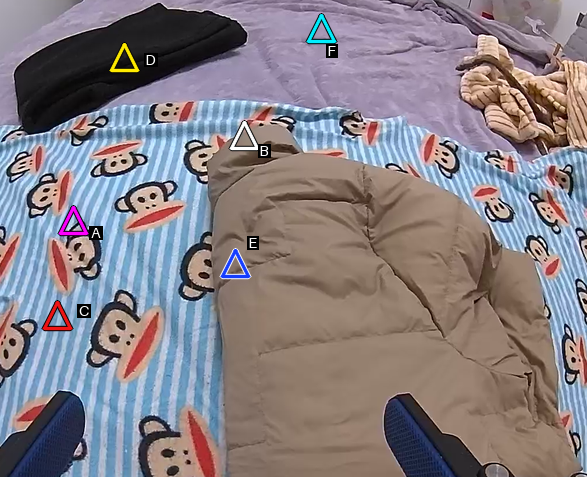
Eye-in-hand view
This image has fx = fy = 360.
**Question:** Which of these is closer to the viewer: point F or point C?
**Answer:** Point C

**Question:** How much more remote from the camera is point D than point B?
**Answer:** 0.174 m

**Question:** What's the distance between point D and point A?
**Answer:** 0.349 m

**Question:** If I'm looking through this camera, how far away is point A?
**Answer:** 0.357 m

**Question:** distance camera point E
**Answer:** 0.273 m

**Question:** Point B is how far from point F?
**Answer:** 0.620 m

